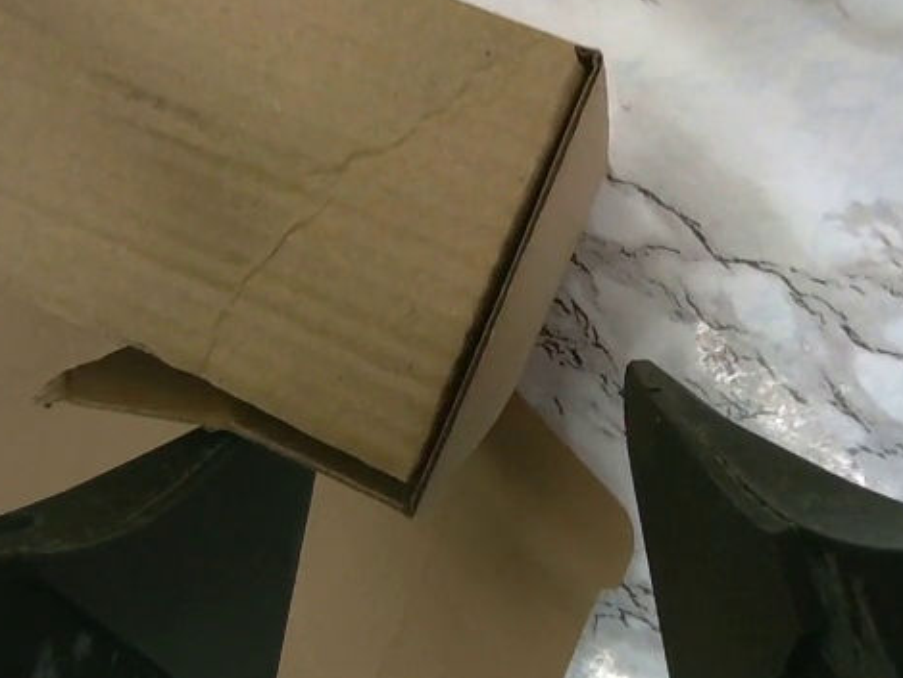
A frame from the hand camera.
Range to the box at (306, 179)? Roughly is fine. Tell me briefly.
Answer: Maybe 9 centimeters.
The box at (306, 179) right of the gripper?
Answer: No.
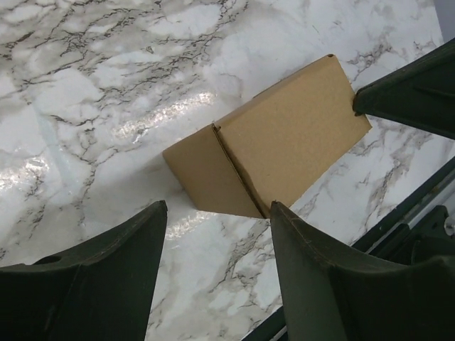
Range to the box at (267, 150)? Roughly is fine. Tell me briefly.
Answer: Maybe 16 centimeters.
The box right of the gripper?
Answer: Yes.
